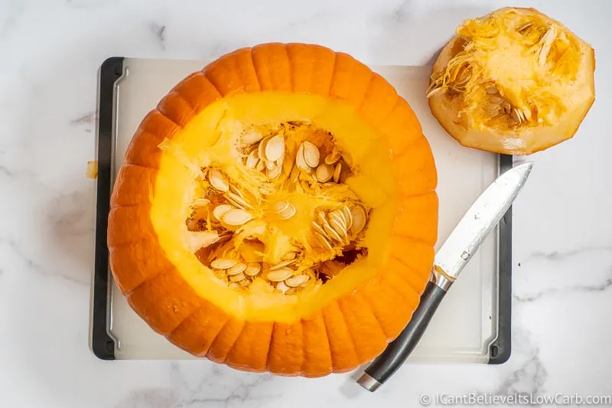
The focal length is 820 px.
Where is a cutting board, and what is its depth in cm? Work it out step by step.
Position in the image: (457, 192)
Edge pixels: (99, 177), (509, 266)
Apparent size = sqrt((509 - 99)^2 + (266 - 177)^2) = 420 px
Real size: about 38.4 cm
Distance from the camera = focal length * real size / apparent size = 820 * 38.4 / 420 = 75.0 cm
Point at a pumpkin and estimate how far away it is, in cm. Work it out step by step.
Position in the image: (278, 211)
Edge pixels: (177, 344), (379, 76)
Apparent size = sqrt((379 - 177)^2 + (344 - 76)^2) = 336 px
Real size: about 24.9 cm
Distance from the camera = focal length * real size / apparent size = 820 * 24.9 / 336 = 60.8 cm
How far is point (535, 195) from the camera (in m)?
0.770
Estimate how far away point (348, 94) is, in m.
0.603
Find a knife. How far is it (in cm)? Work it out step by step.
Position in the image: (449, 269)
Edge pixels: (369, 389), (529, 161)
Apparent size = sqrt((529 - 369)^2 + (389 - 161)^2) = 279 px
Real size: about 24.3 cm
Distance from the camera = focal length * real size / apparent size = 820 * 24.3 / 279 = 71.4 cm
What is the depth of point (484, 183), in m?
0.752
